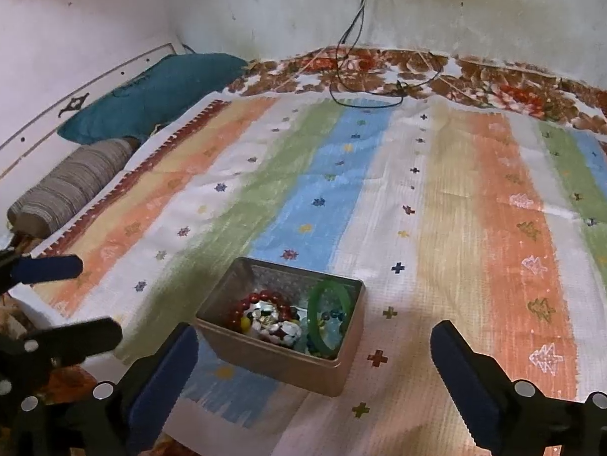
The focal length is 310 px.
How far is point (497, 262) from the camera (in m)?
0.346
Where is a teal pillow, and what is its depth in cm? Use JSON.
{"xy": [163, 91], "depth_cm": 81.1}
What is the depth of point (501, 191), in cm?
44.0
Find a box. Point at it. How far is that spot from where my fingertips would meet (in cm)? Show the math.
Where the fingertips would meet: pixel (321, 330), depth ~ 12.9 cm
Box: pixel (246, 276), depth ~ 33.8 cm
Forward = object depth - fingertip depth = 33.8 - 12.9 = 20.9 cm
Right of the fingertips ~ -8.3 cm
Down from the fingertips ~ -0.2 cm
Total distance = sqrt(forward**2 + right**2 + down**2) = sqrt(20.9**2 + (-8.3)**2 + (-0.2)**2) = 22.5 cm
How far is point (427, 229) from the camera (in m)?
0.399
